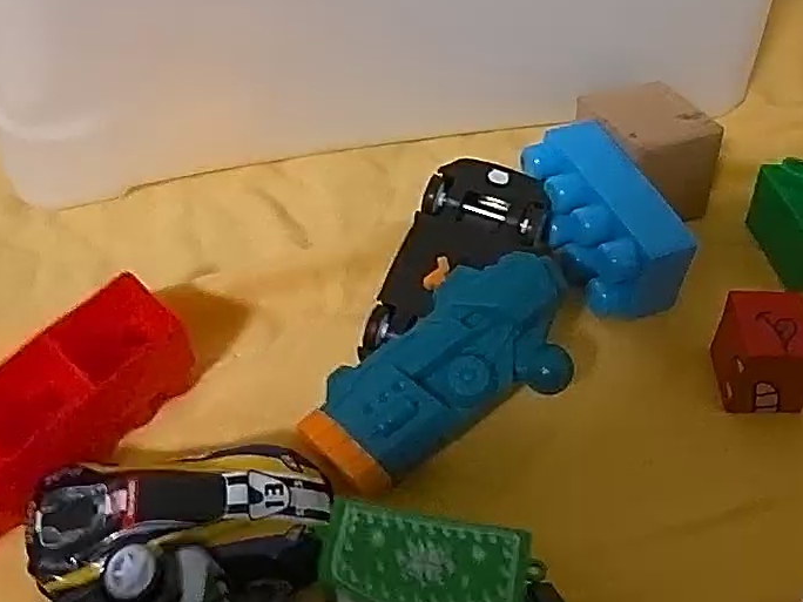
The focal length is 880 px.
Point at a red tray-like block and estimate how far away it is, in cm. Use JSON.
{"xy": [38, 416], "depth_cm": 18.2}
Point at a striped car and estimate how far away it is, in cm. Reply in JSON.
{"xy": [155, 514], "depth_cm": 16.6}
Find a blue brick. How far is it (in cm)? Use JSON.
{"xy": [613, 231], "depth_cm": 20.4}
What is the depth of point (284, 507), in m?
0.169
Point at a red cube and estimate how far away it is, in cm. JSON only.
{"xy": [766, 349], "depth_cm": 18.2}
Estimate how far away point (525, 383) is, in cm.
20.2
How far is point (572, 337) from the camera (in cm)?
21.2
